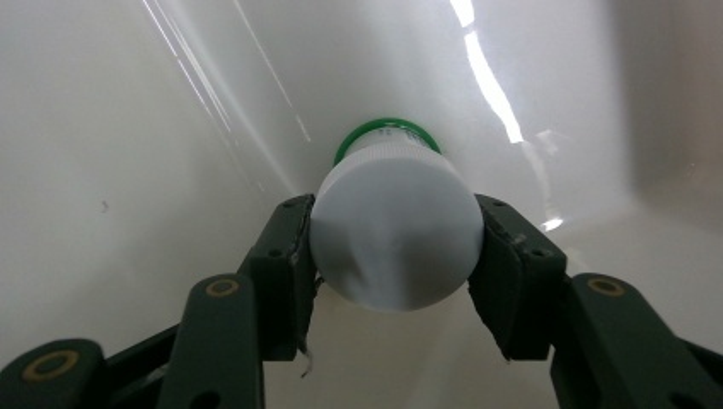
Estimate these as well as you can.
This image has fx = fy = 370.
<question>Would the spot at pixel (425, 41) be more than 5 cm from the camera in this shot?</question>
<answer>Yes</answer>
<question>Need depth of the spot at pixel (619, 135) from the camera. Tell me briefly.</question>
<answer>I'd say 12.7 cm.</answer>
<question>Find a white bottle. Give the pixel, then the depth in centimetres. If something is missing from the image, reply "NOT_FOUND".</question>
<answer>(396, 234), 7.8 cm</answer>
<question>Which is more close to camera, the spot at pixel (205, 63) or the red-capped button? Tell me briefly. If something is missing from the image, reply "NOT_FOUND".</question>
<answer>NOT_FOUND</answer>
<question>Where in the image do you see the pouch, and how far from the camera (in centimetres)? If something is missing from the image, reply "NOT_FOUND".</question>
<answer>NOT_FOUND</answer>
